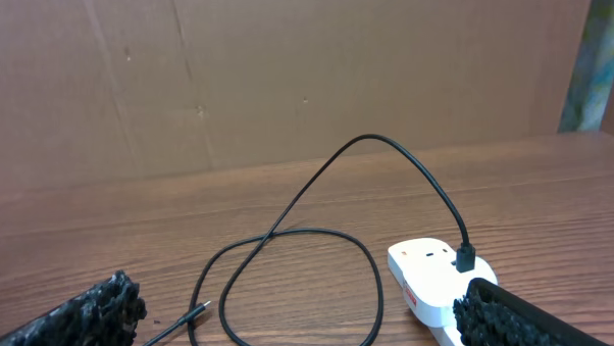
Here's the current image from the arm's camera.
<question>If I drew a straight line from point x=136, y=140 to point x=428, y=337, how long would it be? Answer in m.</question>
<answer>0.582</answer>
<question>So how far away from us is point x=98, y=169 in this picture? Answer in m.</question>
<answer>0.643</answer>
<question>What's the range from the camera to point x=136, y=140? Answer in m.</question>
<answer>0.620</answer>
